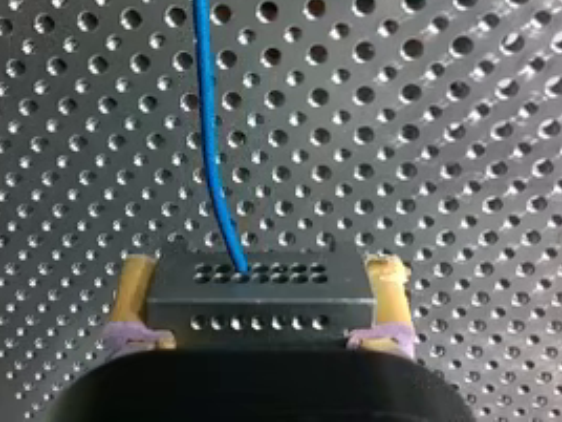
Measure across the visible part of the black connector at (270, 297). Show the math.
Real size ≈ 4.1 cm
Endpoints: (148, 293), (372, 302)
Apparent size = √((372 − 148)² + (302 − 293)²) = 224 px
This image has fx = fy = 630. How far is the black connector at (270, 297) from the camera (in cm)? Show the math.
Depth = focal length × real size ÷ apparent size = 630 × 4.1 ÷ 224 = 11.5 cm
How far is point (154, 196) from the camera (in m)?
0.33
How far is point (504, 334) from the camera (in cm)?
35.3
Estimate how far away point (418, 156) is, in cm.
29.8
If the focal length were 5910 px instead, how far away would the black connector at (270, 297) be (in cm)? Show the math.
Depth = focal length × real size ÷ apparent size = 5910 × 4.1 ÷ 224 = 108.2 cm
